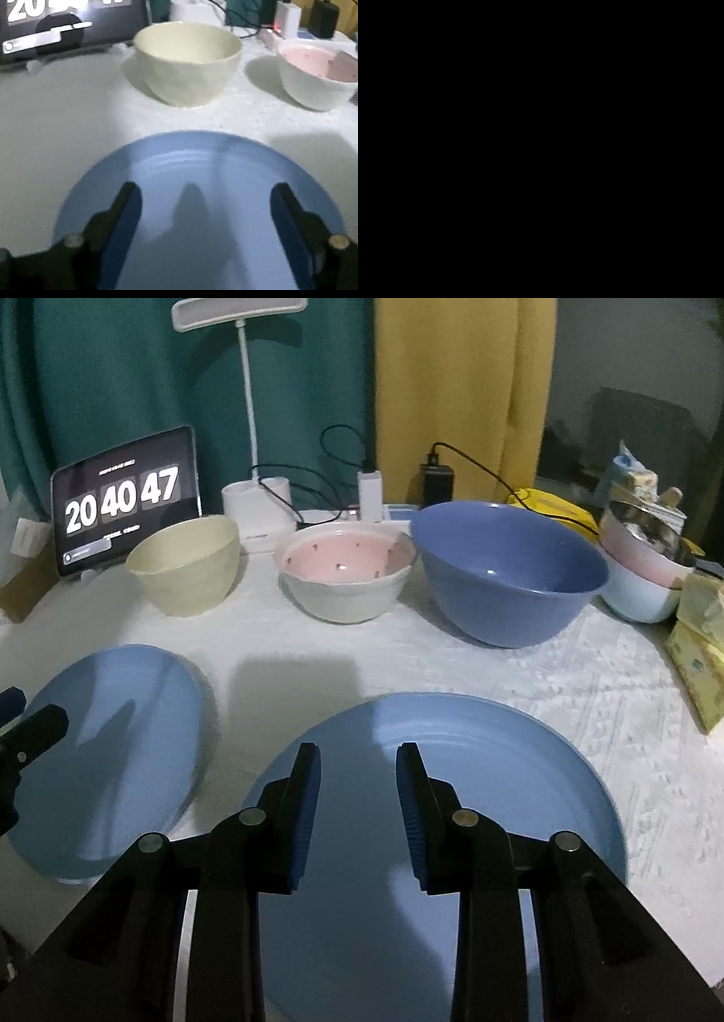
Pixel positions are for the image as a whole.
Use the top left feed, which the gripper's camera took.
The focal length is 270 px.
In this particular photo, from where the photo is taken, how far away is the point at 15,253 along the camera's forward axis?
16.4 cm

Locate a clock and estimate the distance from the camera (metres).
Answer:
(67,3), 0.339 metres

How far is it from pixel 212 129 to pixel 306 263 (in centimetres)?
20.8

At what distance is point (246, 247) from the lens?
0.177 meters

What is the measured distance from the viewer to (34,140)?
0.248m

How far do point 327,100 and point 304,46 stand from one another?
0.104m

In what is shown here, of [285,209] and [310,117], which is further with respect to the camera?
[310,117]

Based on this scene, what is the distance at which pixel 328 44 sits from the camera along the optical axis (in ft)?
1.359

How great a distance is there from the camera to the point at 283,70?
0.946ft

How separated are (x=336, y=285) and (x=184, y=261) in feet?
0.413

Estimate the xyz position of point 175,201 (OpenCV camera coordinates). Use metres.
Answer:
(-0.003, 0.043, 0.204)

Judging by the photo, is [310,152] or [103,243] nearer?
[103,243]

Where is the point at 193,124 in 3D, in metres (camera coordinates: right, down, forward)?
(0.014, -0.020, 0.277)

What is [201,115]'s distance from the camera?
0.289m

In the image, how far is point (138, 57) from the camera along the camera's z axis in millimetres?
263

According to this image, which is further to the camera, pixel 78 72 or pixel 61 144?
pixel 78 72

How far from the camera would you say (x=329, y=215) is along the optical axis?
17.3 centimetres

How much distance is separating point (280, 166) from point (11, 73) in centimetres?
37.8
